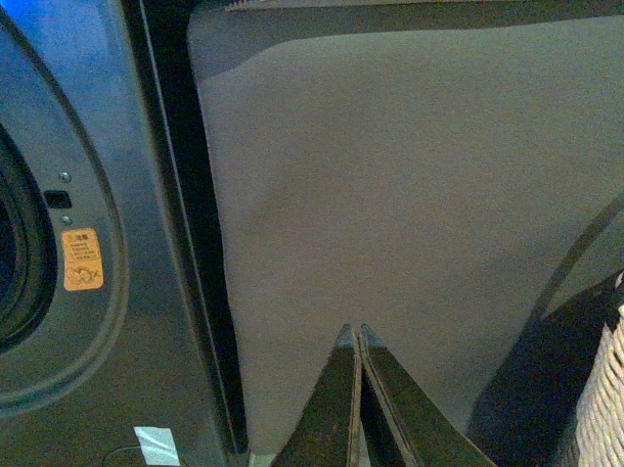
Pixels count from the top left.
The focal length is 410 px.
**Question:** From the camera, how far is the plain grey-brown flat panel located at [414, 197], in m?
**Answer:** Roughly 0.324m from the viewpoint.

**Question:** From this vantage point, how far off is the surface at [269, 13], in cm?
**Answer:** The camera is 26.7cm from the surface at [269, 13].

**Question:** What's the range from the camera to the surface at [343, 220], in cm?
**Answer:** Somewhere near 33.6cm.

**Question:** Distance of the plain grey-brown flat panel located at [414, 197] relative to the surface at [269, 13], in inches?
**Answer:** It's about 6.6in.

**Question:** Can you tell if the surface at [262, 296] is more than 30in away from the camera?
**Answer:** No

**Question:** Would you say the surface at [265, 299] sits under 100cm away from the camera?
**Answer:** Yes

